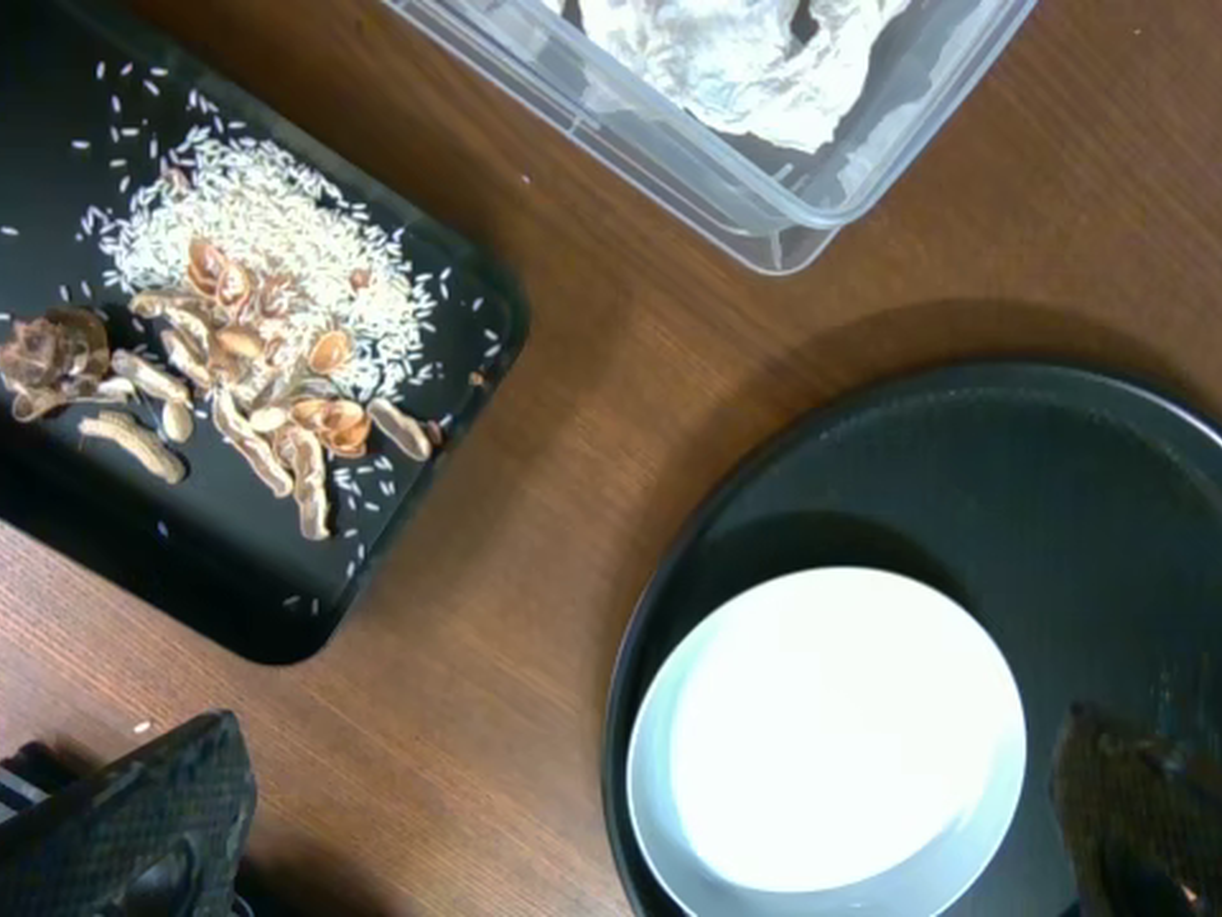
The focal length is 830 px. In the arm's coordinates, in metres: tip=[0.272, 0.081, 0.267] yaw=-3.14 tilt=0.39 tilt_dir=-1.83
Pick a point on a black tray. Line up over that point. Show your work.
Black tray: pixel (1017, 482)
Where the gripper would land: (593, 484)
Gap right in the image ≈ 0.200 m
Gap up in the image ≈ 0.001 m
Image right, in the arm's axes = (cos(yaw), sin(yaw)) = (cos(-3.14), sin(-3.14)) = (-1.000, -0.002)
Image up, in the arm's axes = (-sin(yaw), cos(yaw)) = (0.002, -1.000)
Move = gap right × image right + gap up × image up = 0.200 × (-1.000, -0.002) + 0.001 × (0.002, -1.000) = (-0.200, -0.001) m
Goal = tip + move = (0.272, 0.081) + (-0.200, -0.001) = (0.072, 0.080) m
Distance to move = √((-0.200)² + (-0.001)²) = 0.200 m
Lined up before the move (within 0.02 m)? 0.200 ≥ 0.02, so no
